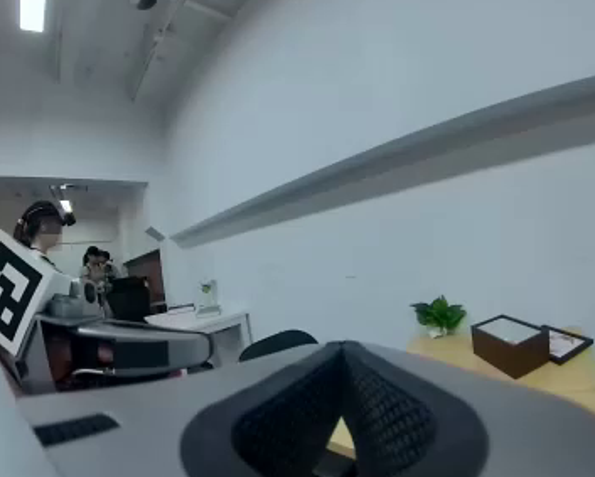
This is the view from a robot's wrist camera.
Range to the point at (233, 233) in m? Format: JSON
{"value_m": 2.07}

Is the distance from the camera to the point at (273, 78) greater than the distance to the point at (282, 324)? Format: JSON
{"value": false}

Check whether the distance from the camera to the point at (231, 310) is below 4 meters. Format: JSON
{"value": true}

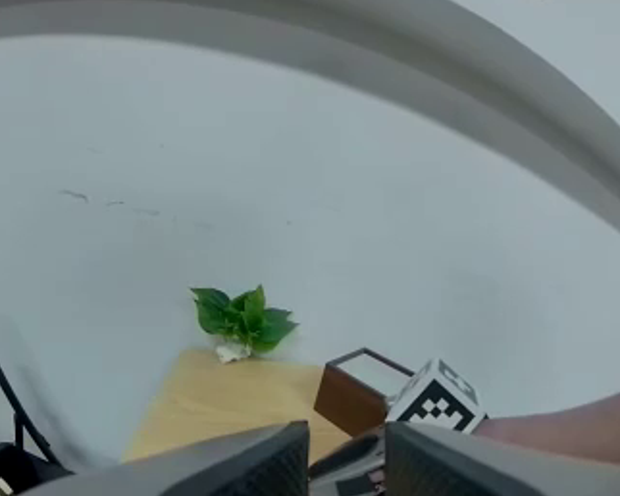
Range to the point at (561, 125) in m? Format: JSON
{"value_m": 0.59}

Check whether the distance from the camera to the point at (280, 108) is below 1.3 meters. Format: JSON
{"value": true}

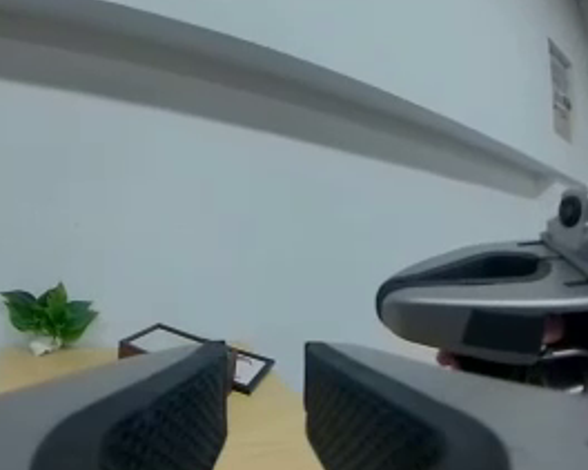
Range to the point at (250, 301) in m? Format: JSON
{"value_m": 0.95}

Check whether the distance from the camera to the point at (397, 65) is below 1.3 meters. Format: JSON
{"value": true}

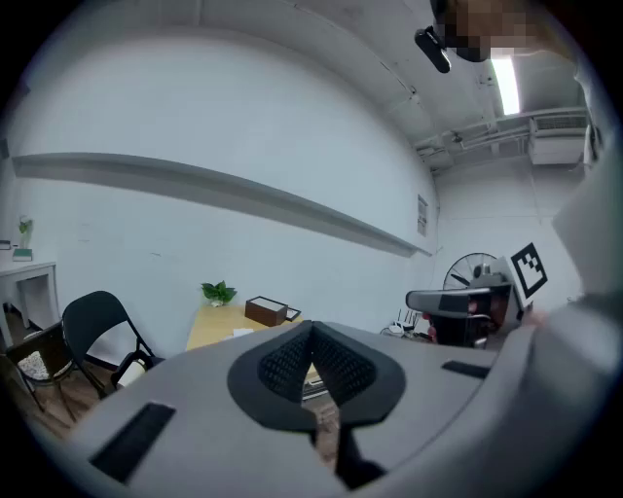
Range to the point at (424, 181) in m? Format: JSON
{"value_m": 2.10}

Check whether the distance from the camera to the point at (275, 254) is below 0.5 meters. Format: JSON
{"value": false}

